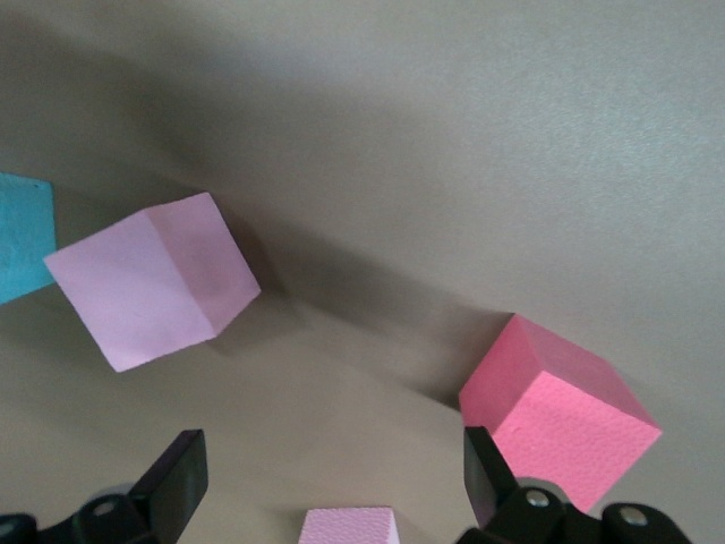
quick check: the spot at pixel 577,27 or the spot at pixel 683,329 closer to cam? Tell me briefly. That would be the spot at pixel 577,27.
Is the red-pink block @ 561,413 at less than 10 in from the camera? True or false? true
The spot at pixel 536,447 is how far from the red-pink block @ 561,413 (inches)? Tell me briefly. Close to 0.8 in.
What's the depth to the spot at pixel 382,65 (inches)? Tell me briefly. The depth is 8.0 in.
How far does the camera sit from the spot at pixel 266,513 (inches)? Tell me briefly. Its depth is about 12.1 in.
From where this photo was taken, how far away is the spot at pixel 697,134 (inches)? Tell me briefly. The depth is 7.7 in.
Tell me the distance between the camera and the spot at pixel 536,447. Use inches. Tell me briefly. About 7.5 in.
